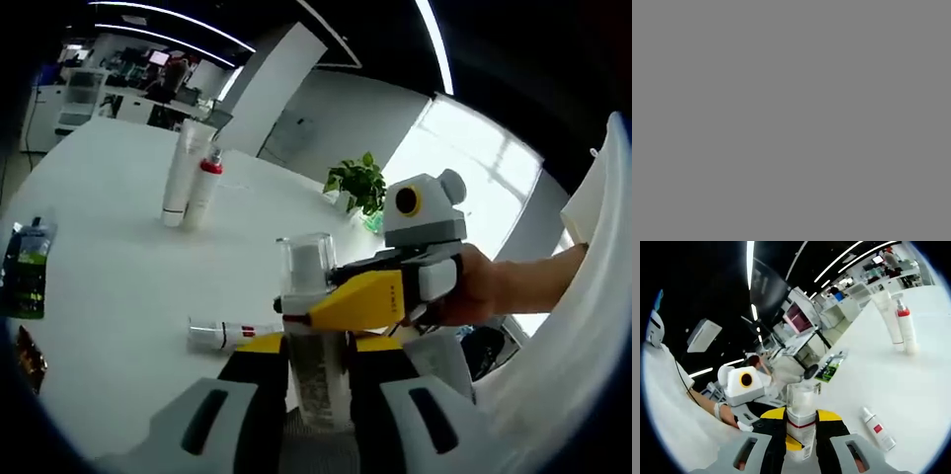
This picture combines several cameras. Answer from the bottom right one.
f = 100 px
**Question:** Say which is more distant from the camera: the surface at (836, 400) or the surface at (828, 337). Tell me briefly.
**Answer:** It's the surface at (828, 337).

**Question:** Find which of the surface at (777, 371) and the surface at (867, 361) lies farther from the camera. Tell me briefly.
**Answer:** The surface at (777, 371) is deeper.

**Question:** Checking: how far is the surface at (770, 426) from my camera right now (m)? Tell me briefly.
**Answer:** That's 0.07 m.

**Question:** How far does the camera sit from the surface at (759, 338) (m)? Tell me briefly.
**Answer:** It's roughly 4.13 m from the lens.

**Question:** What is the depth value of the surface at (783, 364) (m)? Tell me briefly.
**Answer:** Somewhere near 1.74 m.

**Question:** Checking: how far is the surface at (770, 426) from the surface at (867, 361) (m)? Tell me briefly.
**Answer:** roughly 0.35 m

